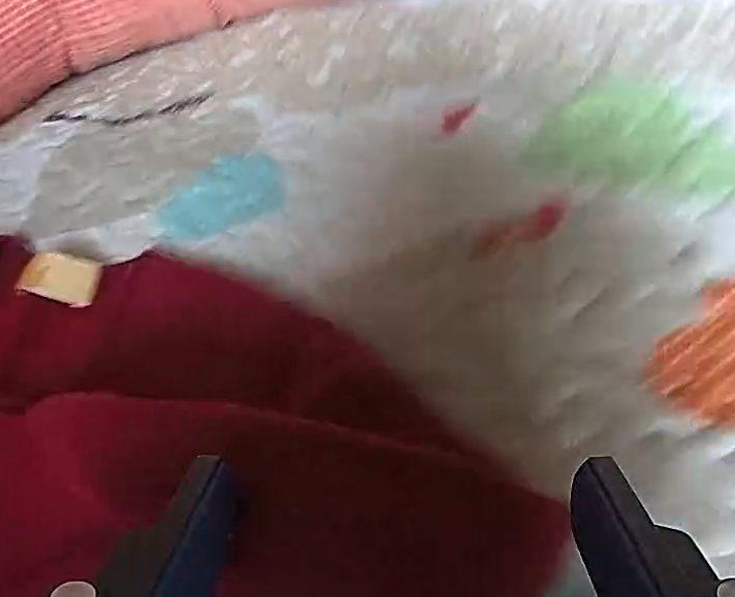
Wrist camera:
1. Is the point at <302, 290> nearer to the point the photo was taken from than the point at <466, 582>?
No.
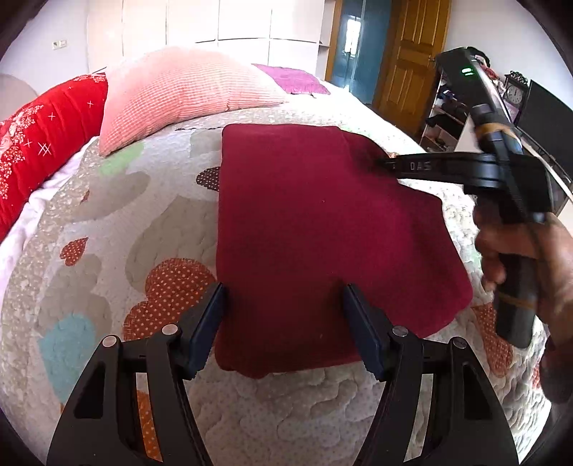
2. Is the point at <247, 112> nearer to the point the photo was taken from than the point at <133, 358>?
No.
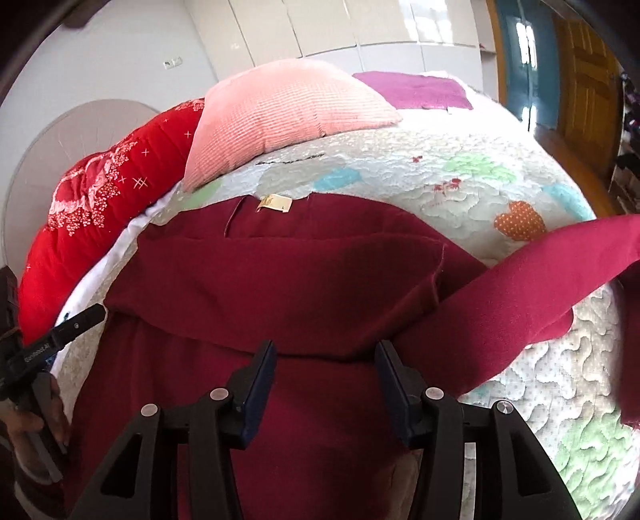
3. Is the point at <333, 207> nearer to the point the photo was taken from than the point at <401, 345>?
No.
